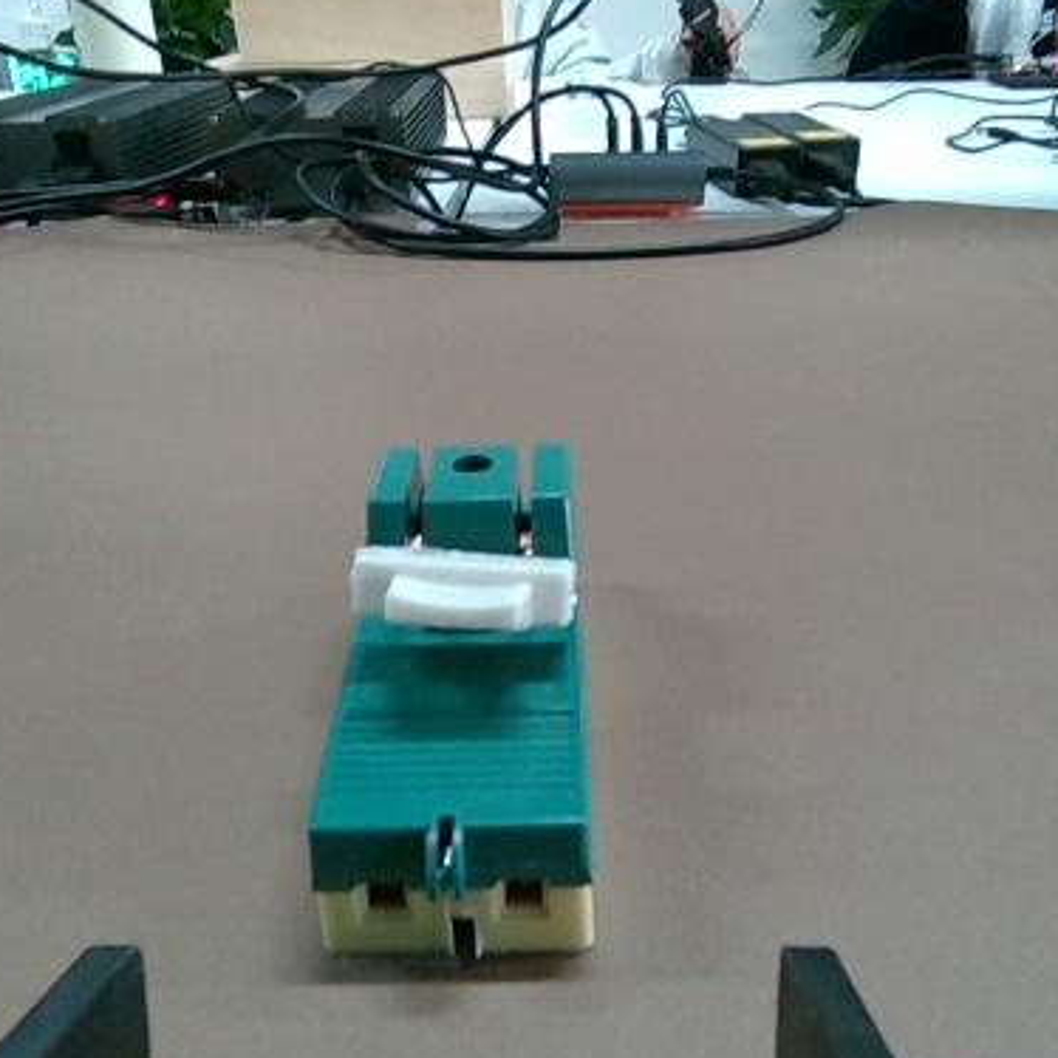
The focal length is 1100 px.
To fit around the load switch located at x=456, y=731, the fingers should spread 4.3 cm.
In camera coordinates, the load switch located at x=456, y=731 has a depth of 18.3 cm.
